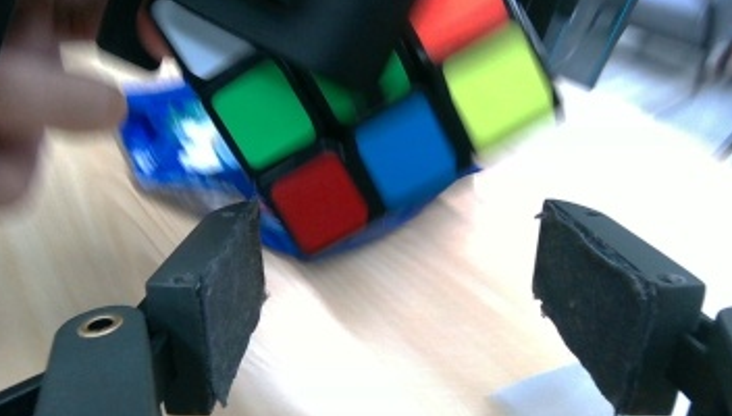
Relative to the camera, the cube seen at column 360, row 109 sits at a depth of 6.9 centimeters.
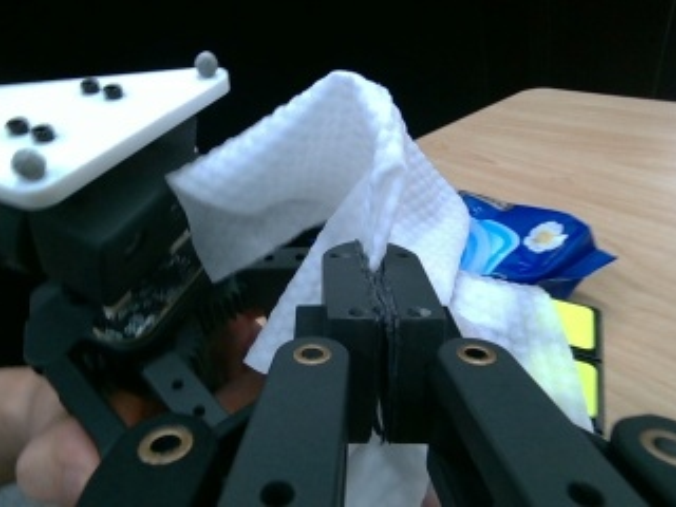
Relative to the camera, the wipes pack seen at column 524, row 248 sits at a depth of 27.7 centimeters.
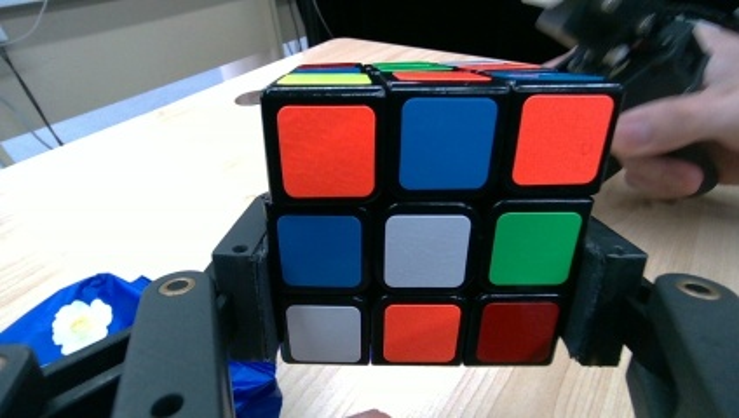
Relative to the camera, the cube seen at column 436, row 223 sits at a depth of 7.4 centimeters.
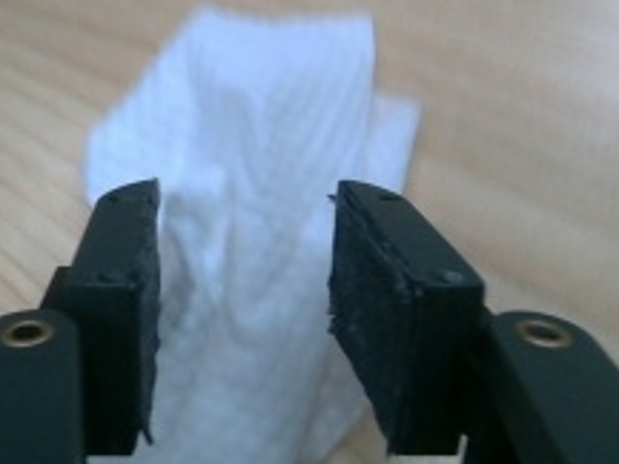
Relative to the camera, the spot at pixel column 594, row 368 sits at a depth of 6.9 centimeters.
